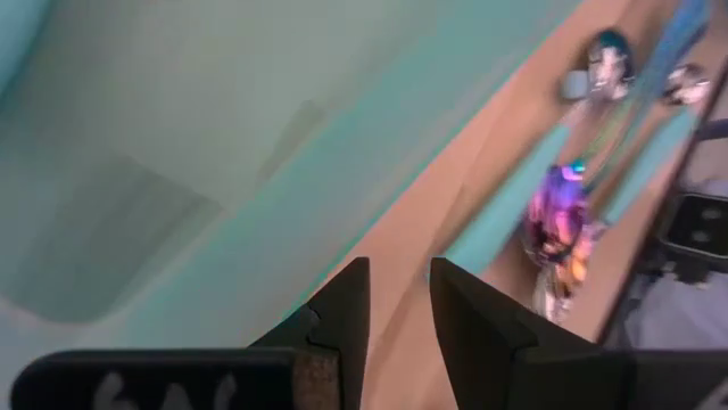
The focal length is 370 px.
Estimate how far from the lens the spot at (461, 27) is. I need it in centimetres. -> 15.8 centimetres
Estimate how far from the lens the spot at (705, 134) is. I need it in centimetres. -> 29.6 centimetres
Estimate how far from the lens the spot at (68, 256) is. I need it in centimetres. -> 10.6 centimetres
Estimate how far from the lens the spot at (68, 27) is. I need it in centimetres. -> 9.7 centimetres
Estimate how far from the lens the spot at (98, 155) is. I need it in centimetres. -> 10.5 centimetres
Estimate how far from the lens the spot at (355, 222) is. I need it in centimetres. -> 15.2 centimetres
